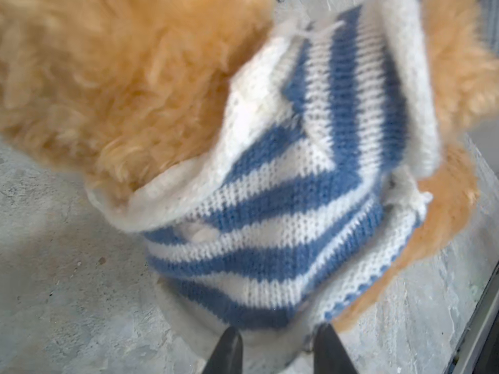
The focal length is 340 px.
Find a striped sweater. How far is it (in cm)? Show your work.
Position in the image: (275, 223)
Edge pixels: (231, 81), (391, 262)
Size in pixels = sqrt((391 - 231)^2 + (262 - 81)^2) = 242 px
Real size ≈ 6.4 cm
Distance = focal length * real size / size in pixels = 340 * 6.4 / 242 = 9.0 cm
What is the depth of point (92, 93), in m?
0.083
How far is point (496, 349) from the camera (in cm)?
35.5
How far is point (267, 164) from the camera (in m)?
0.092
